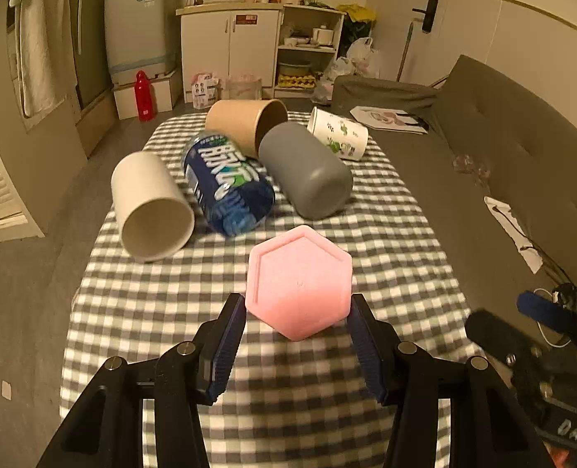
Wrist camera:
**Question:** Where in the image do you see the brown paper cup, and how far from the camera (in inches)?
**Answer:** column 245, row 121, 11.0 inches

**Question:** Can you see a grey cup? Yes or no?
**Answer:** Yes

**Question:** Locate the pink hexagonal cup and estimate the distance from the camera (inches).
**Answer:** column 299, row 283, 4.3 inches

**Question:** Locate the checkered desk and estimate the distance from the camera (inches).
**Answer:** column 147, row 307, 7.4 inches

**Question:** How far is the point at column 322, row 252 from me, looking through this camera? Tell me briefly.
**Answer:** Looks like 4.5 inches.

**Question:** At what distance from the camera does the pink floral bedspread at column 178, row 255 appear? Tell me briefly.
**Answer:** I'd need a view that shows the pink floral bedspread, and this one doesn't.

